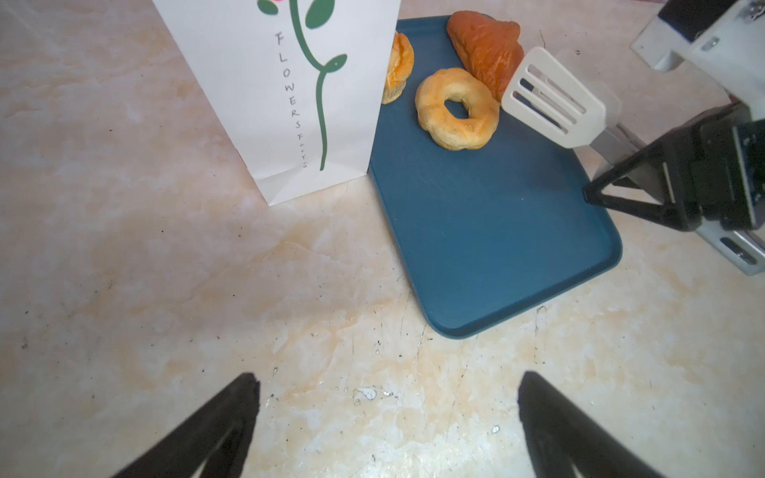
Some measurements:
Tell me how far into the scene the blue tray at x=500, y=234 sits, measured from the camera. Use inches. Answer in JSON.
Answer:
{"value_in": 12.2}
Tell me how far into the scene the white paper bag at x=288, y=62 sits, measured from the camera. Use inches. Answer in JSON.
Answer:
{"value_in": 5.8}
Tell me how far into the scene the round bun at x=452, y=85 sits, measured from the camera. Use inches. Answer in JSON.
Answer:
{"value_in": 12.8}
